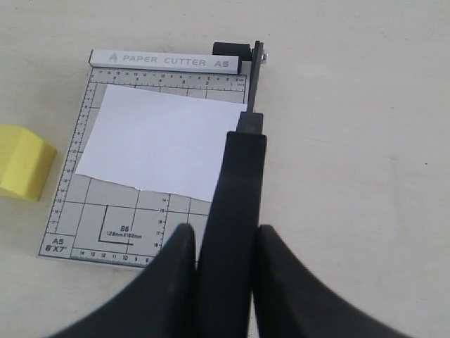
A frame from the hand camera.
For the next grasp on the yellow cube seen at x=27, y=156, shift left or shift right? left
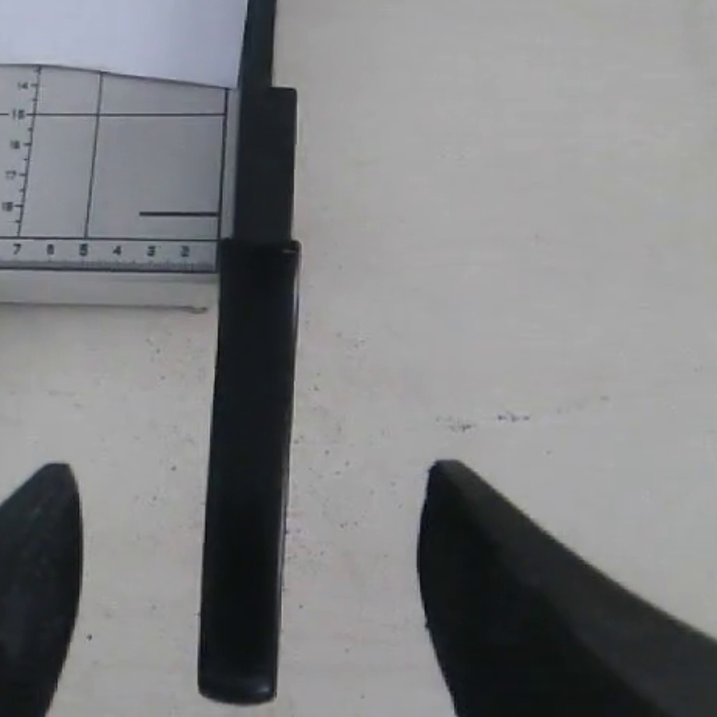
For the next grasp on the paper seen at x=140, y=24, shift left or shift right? left
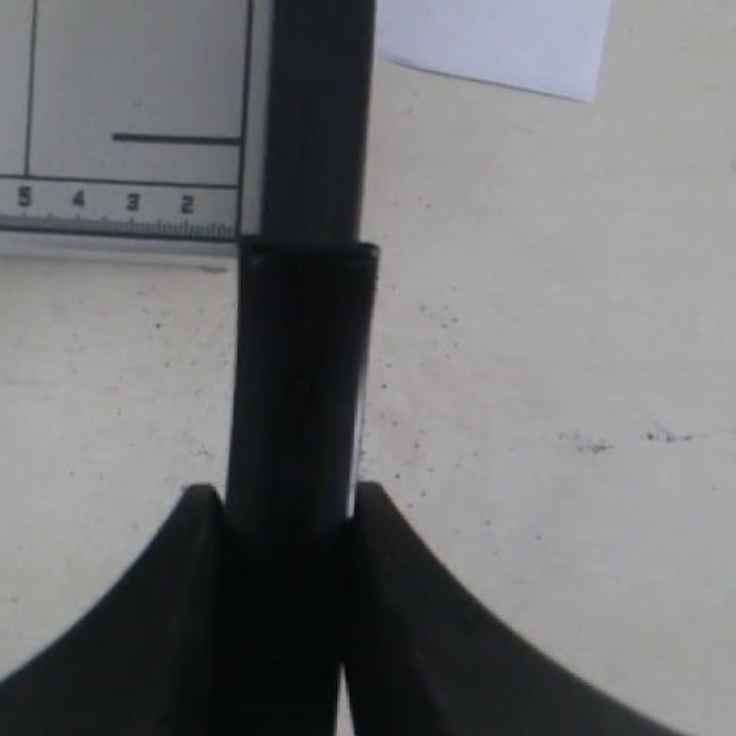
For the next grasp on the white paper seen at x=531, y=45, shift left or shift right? right
